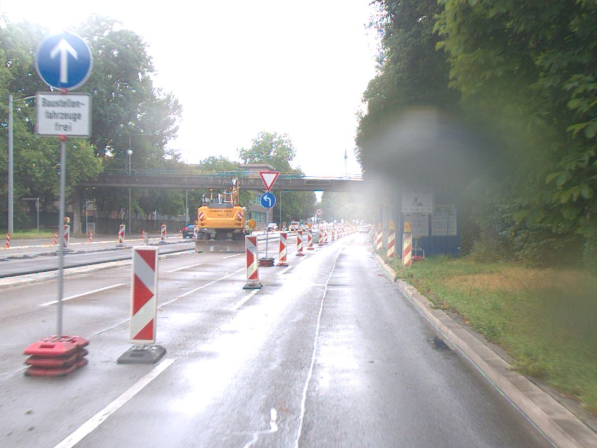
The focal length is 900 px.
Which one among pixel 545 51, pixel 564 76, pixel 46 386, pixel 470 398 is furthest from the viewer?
pixel 545 51

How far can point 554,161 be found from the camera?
10.8 m

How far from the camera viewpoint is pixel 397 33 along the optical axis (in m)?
46.8

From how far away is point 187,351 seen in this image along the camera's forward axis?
11104mm

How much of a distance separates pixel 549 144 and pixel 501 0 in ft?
6.41

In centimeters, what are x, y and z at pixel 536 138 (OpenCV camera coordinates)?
(288, -98, 1067)

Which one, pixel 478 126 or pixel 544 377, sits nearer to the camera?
pixel 544 377

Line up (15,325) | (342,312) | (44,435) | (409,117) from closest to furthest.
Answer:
(44,435) → (15,325) → (342,312) → (409,117)

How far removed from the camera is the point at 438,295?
18690 millimetres

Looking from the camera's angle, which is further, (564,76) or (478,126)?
(478,126)

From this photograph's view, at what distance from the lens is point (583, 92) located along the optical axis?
30.6 ft

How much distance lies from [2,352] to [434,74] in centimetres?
3581

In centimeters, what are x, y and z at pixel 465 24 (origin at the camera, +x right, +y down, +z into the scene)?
(221, -251, 1169)

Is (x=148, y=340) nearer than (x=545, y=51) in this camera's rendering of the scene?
Yes

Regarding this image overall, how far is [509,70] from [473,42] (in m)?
0.65

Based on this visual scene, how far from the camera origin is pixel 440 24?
12641 millimetres

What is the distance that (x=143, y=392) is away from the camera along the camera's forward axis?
8.49 metres

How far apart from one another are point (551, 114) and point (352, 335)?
4.11 meters

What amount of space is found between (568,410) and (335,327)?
734cm

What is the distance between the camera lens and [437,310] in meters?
14.9

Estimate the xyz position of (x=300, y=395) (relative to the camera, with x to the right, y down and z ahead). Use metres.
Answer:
(0.02, 1.53, 8.40)

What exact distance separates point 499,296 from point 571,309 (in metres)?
4.13

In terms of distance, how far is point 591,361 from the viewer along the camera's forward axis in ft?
27.6
